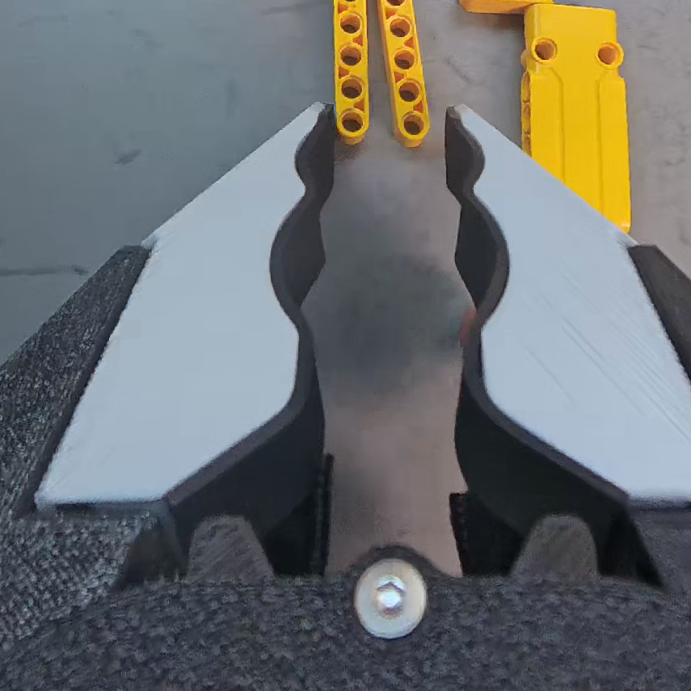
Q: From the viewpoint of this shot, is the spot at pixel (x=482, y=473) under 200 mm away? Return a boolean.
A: True
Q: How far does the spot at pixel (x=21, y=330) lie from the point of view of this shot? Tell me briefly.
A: Close to 151 mm.
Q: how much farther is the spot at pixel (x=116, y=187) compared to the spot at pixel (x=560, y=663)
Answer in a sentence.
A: The spot at pixel (x=116, y=187) is farther by 95 mm.
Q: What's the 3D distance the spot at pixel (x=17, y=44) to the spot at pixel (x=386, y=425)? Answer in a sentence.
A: My estimate is 123 mm.
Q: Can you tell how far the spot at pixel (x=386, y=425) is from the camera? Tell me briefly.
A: 155 mm.
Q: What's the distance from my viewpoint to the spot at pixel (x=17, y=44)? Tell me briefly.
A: Roughly 146 mm.
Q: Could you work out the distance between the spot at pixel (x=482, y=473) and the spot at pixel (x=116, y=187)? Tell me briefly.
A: Around 109 mm, point to point.
